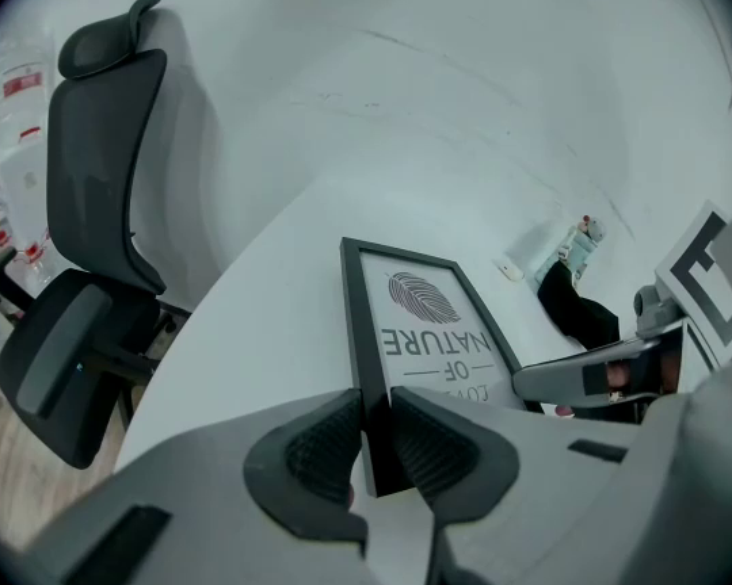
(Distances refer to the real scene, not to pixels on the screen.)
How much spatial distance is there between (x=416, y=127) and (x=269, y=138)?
0.301 metres

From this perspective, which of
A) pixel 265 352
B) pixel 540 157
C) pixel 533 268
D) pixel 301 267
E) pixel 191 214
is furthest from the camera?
pixel 533 268

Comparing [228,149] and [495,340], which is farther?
[228,149]

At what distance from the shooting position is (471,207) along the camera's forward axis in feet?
1.393

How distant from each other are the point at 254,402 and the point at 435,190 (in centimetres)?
47.3

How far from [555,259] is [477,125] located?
358 millimetres

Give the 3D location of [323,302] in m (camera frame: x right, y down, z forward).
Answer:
(-0.038, 0.009, 0.181)

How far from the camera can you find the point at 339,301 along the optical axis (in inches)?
7.42

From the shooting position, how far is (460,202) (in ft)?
1.375

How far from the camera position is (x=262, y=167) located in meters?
0.385

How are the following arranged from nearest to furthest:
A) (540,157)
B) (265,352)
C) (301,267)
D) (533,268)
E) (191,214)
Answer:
(265,352) < (301,267) < (540,157) < (191,214) < (533,268)

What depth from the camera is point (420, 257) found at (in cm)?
21.5

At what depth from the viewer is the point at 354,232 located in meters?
0.287

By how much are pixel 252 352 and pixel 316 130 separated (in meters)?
0.417

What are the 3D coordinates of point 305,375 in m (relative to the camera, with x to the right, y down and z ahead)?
(-0.041, 0.057, 0.132)

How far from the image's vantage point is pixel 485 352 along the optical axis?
15.7 centimetres

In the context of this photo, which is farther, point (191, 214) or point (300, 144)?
point (191, 214)

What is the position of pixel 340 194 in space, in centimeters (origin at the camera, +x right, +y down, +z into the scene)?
(-4.9, -19.1, 37.3)

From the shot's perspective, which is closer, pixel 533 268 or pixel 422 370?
pixel 422 370

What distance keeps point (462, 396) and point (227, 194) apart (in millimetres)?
602

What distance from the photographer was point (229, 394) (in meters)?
0.106

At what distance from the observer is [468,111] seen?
0.287 meters

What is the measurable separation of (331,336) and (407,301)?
0.226 feet
